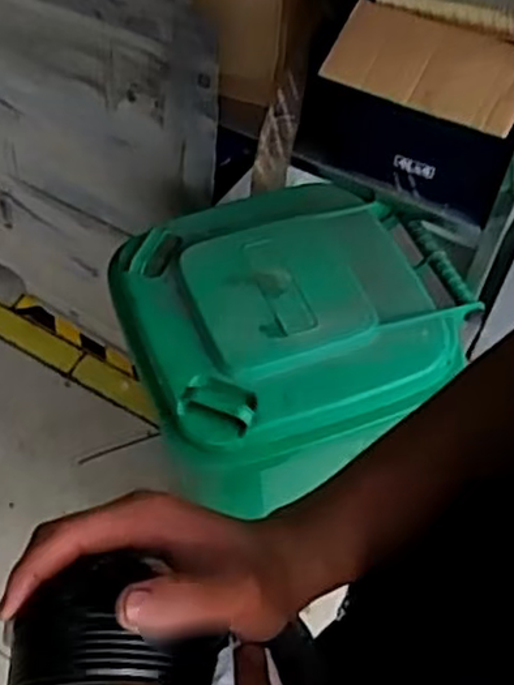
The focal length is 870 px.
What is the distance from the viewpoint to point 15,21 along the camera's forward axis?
133.8 centimetres

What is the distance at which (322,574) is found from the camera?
0.444 metres

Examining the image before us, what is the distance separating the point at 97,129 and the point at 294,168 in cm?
33.2

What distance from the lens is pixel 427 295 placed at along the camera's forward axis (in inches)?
47.21

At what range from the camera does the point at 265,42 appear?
49.33 inches

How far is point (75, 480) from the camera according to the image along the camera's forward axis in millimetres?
1726

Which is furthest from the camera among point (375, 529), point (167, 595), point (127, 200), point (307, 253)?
point (127, 200)

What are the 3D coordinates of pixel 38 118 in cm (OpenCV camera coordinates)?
(-37.7, -38.7, 146.9)

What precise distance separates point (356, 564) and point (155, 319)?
28.60 inches

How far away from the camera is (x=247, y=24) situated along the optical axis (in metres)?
1.226

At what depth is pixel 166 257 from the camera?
122.0 cm

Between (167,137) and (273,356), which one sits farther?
(167,137)

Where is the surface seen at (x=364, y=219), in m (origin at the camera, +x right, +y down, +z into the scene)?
(0.154, -0.178, 1.282)

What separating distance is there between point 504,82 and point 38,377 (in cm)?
117.5

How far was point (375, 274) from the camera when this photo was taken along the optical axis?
120.7cm

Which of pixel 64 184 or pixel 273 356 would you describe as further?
pixel 64 184

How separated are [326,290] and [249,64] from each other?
0.370 meters

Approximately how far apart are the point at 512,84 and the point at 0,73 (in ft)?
2.821

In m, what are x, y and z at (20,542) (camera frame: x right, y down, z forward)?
(-0.456, 0.385, 1.626)

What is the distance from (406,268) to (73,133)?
600 millimetres

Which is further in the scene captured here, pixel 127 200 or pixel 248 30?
pixel 127 200

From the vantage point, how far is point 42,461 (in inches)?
68.67

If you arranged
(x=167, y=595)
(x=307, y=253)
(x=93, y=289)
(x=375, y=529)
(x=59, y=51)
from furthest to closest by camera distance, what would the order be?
(x=93, y=289) → (x=59, y=51) → (x=307, y=253) → (x=375, y=529) → (x=167, y=595)
